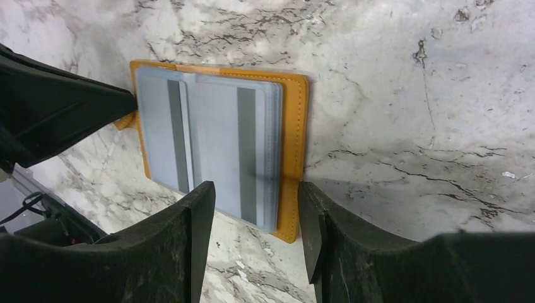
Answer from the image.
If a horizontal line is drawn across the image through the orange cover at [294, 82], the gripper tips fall below it.
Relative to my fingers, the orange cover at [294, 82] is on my right.
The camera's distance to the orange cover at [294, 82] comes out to 14.0 cm.
